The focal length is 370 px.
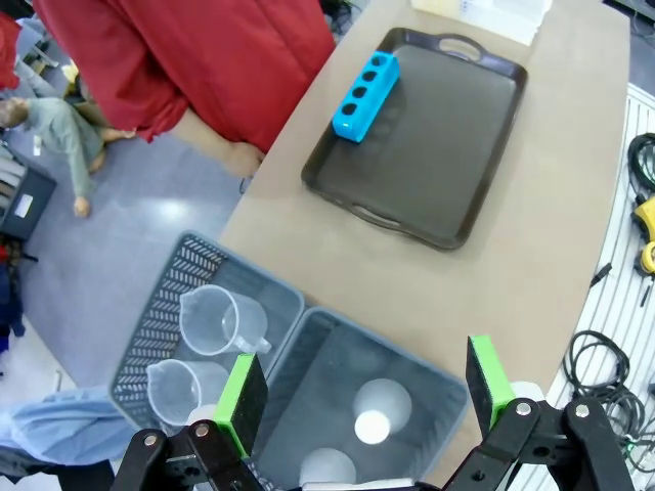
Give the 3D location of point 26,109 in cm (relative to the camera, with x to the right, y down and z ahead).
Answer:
(-165.9, -77.2, 142.6)

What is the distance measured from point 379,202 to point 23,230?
9.062 ft

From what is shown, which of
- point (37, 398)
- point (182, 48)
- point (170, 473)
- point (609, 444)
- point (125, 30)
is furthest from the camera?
point (37, 398)

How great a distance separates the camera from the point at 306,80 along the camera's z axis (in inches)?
28.00

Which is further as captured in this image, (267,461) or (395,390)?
(267,461)

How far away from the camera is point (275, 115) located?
0.722 metres

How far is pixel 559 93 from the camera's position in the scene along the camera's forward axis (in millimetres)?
563

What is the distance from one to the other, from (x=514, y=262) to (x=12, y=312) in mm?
2980

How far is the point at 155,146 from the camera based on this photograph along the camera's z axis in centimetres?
200.2

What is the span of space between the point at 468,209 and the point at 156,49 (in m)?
0.552

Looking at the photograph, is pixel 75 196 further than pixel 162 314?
Yes

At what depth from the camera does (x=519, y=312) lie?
50.2 cm

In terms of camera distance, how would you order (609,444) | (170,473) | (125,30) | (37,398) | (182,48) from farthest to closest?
(37,398) → (182,48) → (125,30) → (170,473) → (609,444)

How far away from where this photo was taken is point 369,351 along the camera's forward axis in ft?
1.750

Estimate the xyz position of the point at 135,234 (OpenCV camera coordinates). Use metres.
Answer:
(-1.077, -0.092, 1.868)

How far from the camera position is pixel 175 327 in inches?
22.82

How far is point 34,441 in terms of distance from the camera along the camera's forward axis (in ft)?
2.920

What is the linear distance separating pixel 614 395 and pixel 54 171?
3289mm

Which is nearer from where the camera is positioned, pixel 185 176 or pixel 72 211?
pixel 185 176

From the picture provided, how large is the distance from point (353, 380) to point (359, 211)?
9.98 inches

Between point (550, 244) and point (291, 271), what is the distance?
0.419 meters

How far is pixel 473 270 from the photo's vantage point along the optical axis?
1.751 feet

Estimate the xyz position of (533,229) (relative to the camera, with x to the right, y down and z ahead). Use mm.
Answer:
(320, -34, 525)
